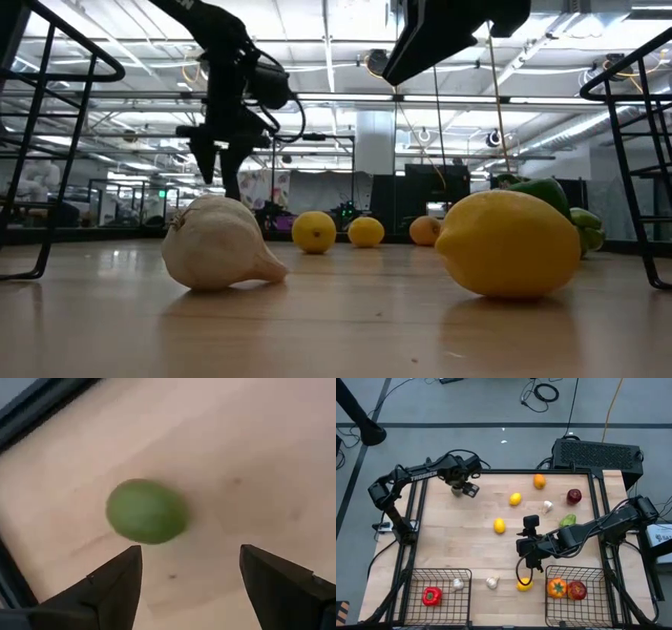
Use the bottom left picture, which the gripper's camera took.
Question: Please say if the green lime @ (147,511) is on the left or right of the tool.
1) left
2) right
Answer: 1

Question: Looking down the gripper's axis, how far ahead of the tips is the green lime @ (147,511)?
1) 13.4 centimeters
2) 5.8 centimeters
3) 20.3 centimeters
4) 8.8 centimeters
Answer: 2

